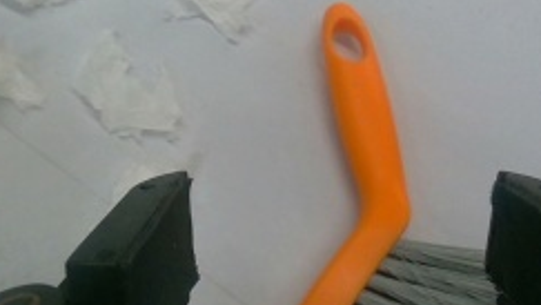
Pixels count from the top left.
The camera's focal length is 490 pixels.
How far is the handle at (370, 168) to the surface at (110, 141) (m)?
0.114 m.

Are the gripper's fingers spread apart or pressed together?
The gripper's fingers are spread apart.

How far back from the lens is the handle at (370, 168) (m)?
0.194 m.

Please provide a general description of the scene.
An orange handle with a hole at its end is attached to grey bristles, and it lies on a pale surface. Several torn scraps of white, paper-like material are scattered toward the upper left. Dark gripper fingers are visible at the left and right edges of the view.

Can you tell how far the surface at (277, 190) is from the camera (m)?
0.206 m.

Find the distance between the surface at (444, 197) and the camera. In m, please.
0.203 m.

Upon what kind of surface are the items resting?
A flat, pale surface

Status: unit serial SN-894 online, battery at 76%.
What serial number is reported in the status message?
The reported serial number is SN-894.

